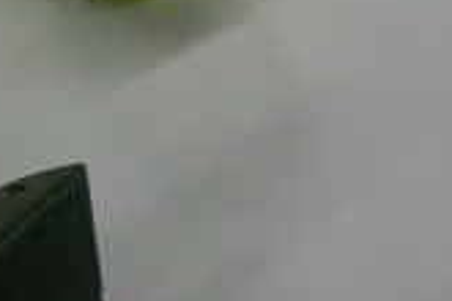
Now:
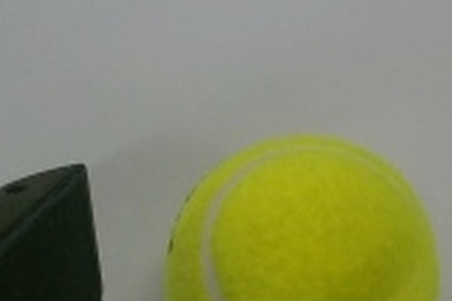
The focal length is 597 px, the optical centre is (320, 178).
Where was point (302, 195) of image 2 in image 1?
out of view
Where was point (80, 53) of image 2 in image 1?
out of view
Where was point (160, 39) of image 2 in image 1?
out of view
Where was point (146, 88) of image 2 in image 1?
out of view
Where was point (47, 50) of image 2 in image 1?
out of view
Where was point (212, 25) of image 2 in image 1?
out of view
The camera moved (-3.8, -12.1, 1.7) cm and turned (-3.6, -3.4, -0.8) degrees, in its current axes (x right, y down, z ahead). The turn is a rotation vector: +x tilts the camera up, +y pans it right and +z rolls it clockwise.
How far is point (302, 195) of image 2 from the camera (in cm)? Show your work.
Match in image 1: out of view, so can't triangulate
Estimated depth: about 12.1 cm
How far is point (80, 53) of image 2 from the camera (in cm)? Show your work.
Match in image 1: out of view, so can't triangulate
Estimated depth: about 18.8 cm
